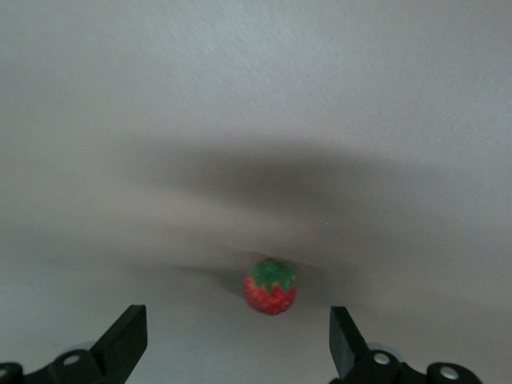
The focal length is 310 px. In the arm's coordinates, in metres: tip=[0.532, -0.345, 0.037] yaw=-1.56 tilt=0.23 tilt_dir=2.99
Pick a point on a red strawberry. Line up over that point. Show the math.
Red strawberry: at (269, 284)
Going straight down, the gripper lands at: (243, 283)
Offset right in the image ~ 0.016 m
Offset up in the image ~ 0.004 m
Image right, in the arm's axes = (cos(yaw), sin(yaw)) = (cos(-1.56), sin(-1.56)) = (0.011, -1.000)
Image up, in the arm's axes = (-sin(yaw), cos(yaw)) = (1.000, 0.011)
Move = offset right * image right + offset up * image up = 0.016 * (0.011, -1.000) + 0.004 * (1.000, 0.011) = (0.004, -0.016) m
New position = tip + move = (0.532, -0.345) + (0.004, -0.016) = (0.536, -0.361) m
Distance to move = sqrt(0.004**2 + (-0.016)**2) = 0.016 m
Lined up already (within 0.02 m)? 0.016 < 0.02, so yes
